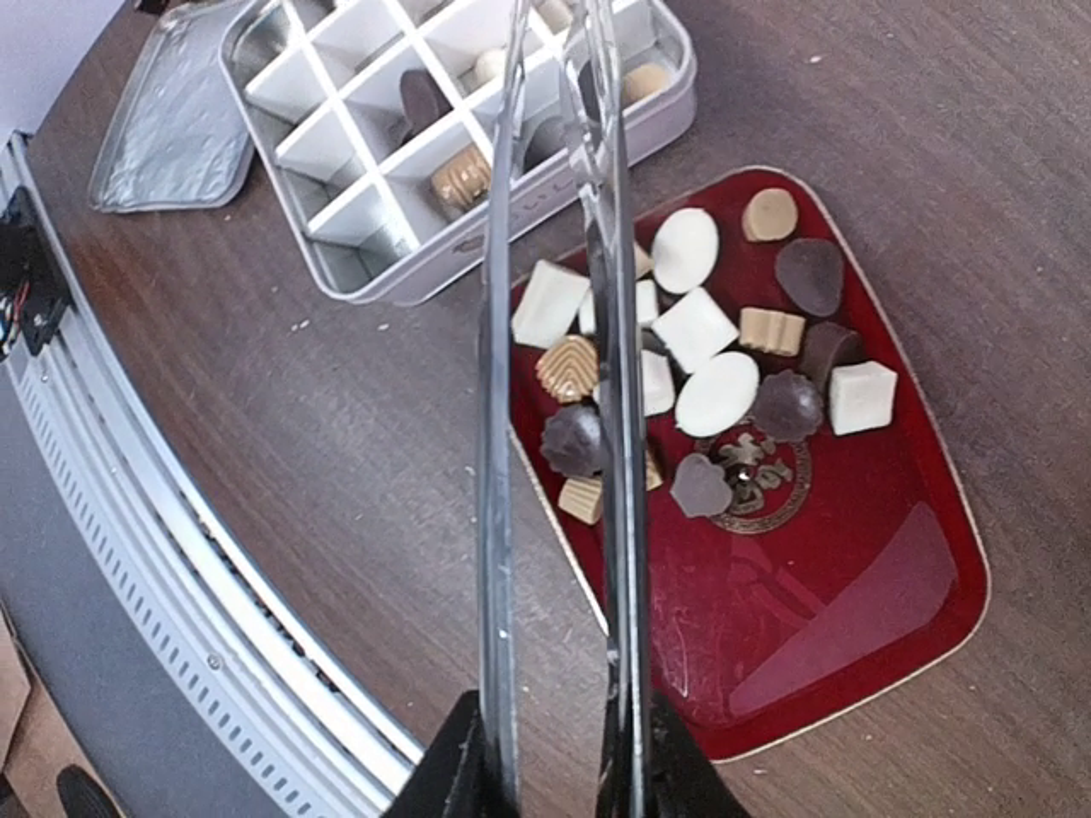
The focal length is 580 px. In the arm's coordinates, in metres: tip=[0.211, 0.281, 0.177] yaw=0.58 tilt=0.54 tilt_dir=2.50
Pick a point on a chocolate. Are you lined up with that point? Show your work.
Chocolate: at (808, 263)
Where the gripper would land: (563, 714)
Error right in the image ≈ 0.080 m
Error up in the image ≈ 0.124 m
Image right, in the arm's axes = (cos(yaw), sin(yaw)) = (cos(0.58), sin(0.58)) = (0.836, 0.548)
Image up, in the arm's axes = (-sin(yaw), cos(yaw)) = (-0.548, 0.836)
Move = error right × image right + error up × image up = 0.080 × (0.836, 0.548) + 0.124 × (-0.548, 0.836) = (-0.001, 0.148) m
New position = tip + move = (0.211, 0.281) + (-0.001, 0.148) = (0.210, 0.429) m
Length of the move = √((-0.001)² + 0.148²) = 0.148 m
Lined up (within 0.02 m)? 0.148 ≥ 0.02, so no
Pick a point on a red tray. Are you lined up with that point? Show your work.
Red tray: at (796, 605)
Where the gripper would land: (563, 714)
Error right in the image ≈ 0.075 m
Error up in the image ≈ -0.026 m (measured in the arm's xy plane; from this camera angle, the point appears above the landing spot)
Image right, in the arm's axes = (cos(yaw), sin(yaw)) = (cos(0.58), sin(0.58)) = (0.836, 0.548)
Image up, in the arm's axes = (-sin(yaw), cos(yaw)) = (-0.548, 0.836)
Move = error right × image right + error up × image up = 0.075 × (0.836, 0.548) + (-0.026) × (-0.548, 0.836) = (0.077, 0.019) m
New position = tip + move = (0.211, 0.281) + (0.077, 0.019) = (0.288, 0.300) m
Length of the move = √(0.077² + 0.019²) = 0.079 m
Lined up (within 0.02 m)? 0.079 ≥ 0.02, so no
